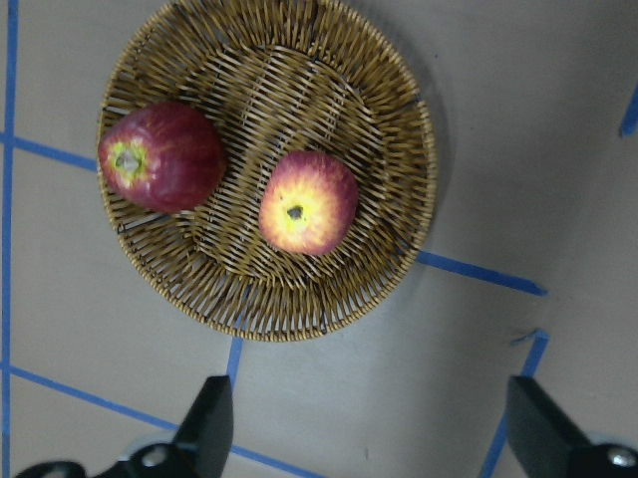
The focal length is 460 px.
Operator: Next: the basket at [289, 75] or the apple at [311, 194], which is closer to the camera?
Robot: the apple
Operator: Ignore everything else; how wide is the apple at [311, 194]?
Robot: 6.0 centimeters
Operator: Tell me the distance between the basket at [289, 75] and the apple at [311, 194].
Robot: 10.5 centimeters
